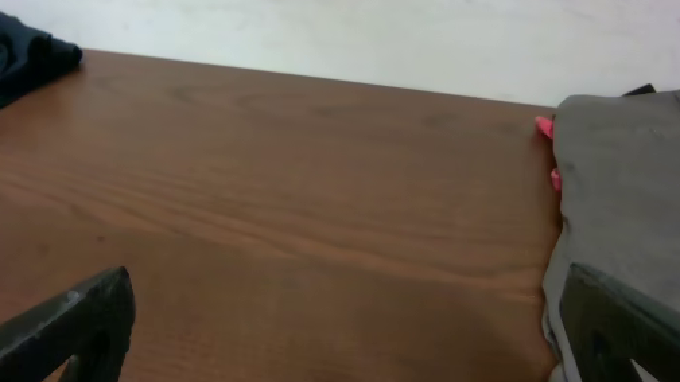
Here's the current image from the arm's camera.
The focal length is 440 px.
Input: Need the left-right offset of the grey trousers seen at (671, 211) wrt the fingertips. Report lengths in mm. Format: JSON Positive means right.
Output: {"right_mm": 267}
Input: Along the line the hand is pointing, how far ahead of the fingertips does the grey trousers seen at (671, 211) lie, in mm? Format: JSON
Output: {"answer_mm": 229}
